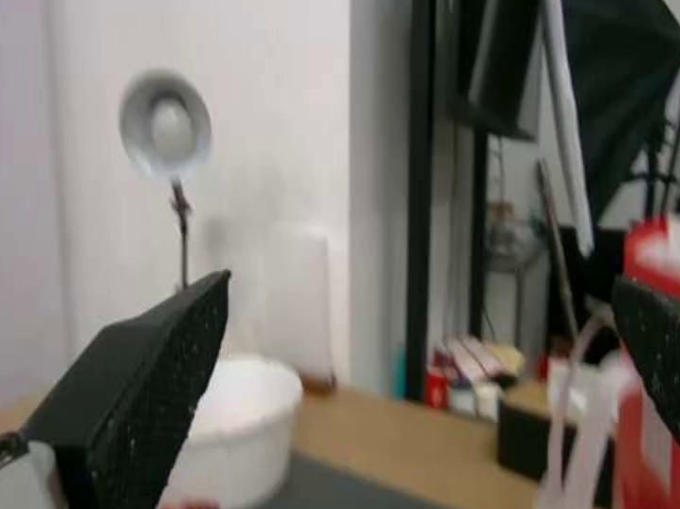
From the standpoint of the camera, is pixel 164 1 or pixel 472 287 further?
pixel 472 287

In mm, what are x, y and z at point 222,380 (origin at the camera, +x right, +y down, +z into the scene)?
(-182, 149, 733)

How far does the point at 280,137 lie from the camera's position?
36.63 inches

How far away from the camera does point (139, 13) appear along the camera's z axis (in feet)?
3.609

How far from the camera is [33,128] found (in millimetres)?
1265

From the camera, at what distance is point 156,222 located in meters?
1.143

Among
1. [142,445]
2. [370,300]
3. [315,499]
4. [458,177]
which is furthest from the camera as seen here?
[458,177]

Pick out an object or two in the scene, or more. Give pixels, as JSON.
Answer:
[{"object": "white handle", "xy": [577, 453]}]

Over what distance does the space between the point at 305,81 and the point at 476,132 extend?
23.35 inches

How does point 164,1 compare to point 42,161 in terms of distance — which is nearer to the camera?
point 164,1

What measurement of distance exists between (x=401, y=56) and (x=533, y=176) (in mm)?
1758

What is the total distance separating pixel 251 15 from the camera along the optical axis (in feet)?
3.078

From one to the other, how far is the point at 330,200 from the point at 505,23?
51.4cm

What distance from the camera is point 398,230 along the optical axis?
1047mm

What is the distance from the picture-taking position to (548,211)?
2356 millimetres

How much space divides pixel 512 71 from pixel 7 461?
1.185 m

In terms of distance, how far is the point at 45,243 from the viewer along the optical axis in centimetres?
130.3

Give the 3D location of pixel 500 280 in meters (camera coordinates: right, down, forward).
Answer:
(0.626, 0.076, 1.743)
